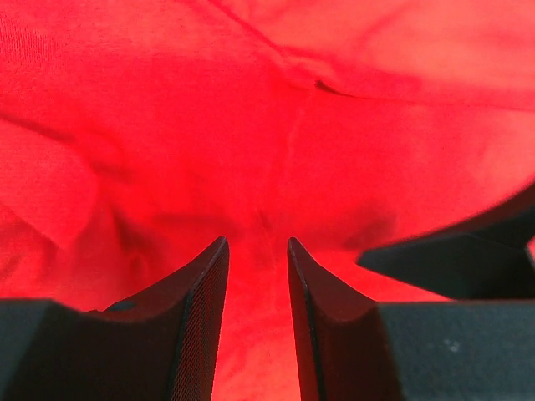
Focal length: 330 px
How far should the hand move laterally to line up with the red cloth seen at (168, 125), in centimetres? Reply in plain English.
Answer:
To line the gripper up with the red cloth, it needs to move 4.1 cm left.
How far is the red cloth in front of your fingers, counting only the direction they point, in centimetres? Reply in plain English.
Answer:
Looking down the gripper's axis, the fingertips are behind the red cloth by 4.5 cm.
